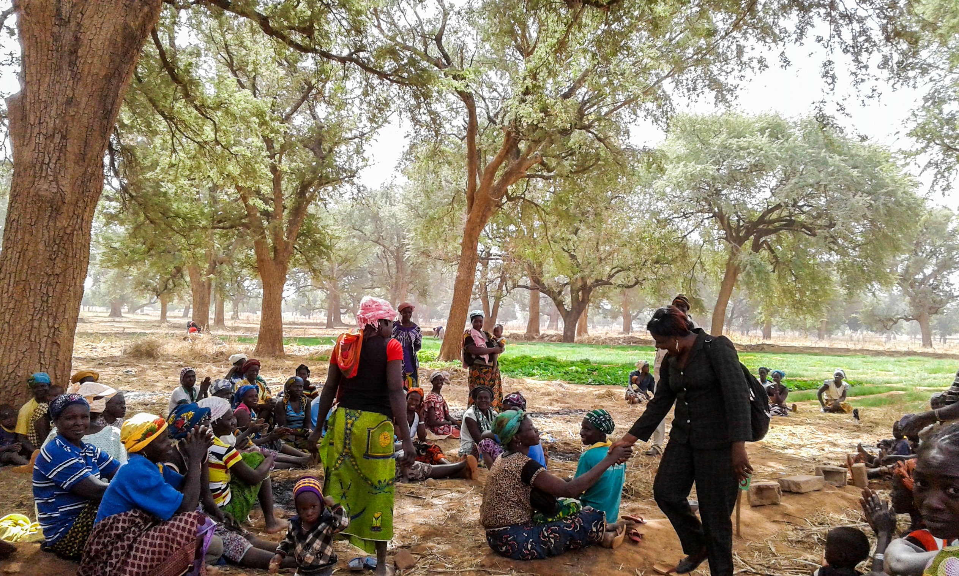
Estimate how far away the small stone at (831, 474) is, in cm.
603.9
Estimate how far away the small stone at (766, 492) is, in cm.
534.0
